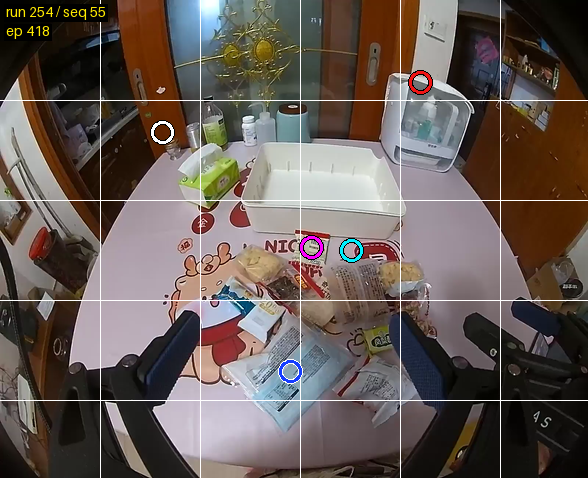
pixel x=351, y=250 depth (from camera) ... 444 mm
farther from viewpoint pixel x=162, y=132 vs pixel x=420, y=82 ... Pixel x=162, y=132
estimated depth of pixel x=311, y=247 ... 429 mm
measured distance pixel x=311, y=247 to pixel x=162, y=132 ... 736 mm
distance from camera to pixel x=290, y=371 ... 279 mm
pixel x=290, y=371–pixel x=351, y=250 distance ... 264 mm
